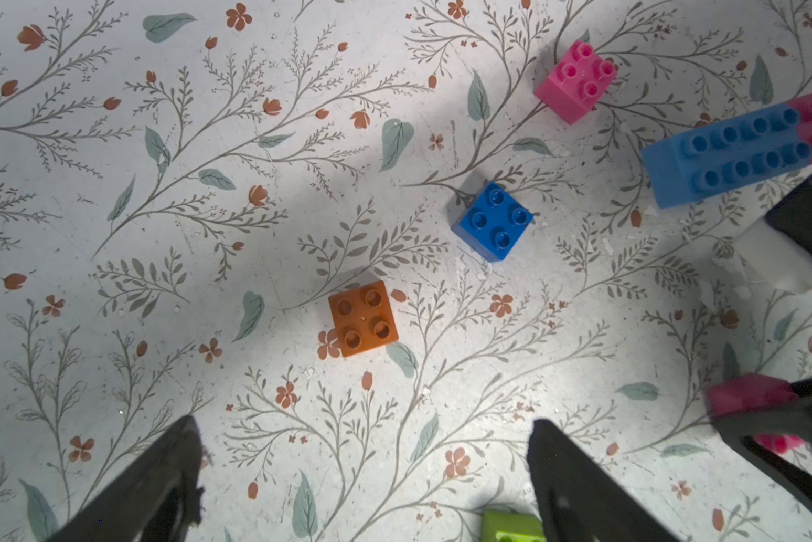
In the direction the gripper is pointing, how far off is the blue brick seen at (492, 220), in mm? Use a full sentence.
The approach-axis offset between the TCP and the blue brick seen at (492, 220) is 119 millimeters.
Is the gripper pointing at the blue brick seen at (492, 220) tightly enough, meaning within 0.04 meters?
No
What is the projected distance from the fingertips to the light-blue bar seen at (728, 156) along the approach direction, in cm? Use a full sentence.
Along the gripper's pointing direction, the light-blue bar seen at (728, 156) lies ahead of the fingertips by 10.4 centimeters.
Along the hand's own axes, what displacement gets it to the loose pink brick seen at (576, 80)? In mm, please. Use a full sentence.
In the end effector's own frame, reaching the loose pink brick seen at (576, 80) takes a move of 121 millimeters to the right, 71 millimeters up and 166 millimeters forward.
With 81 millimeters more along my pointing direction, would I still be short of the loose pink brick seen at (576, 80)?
Yes
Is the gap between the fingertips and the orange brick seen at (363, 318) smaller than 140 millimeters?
Yes
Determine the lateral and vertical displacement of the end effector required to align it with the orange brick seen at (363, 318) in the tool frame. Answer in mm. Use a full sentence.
The alignment correction needed for the orange brick seen at (363, 318) in the gripper's own frame is 6 millimeters to the left and 34 millimeters down.
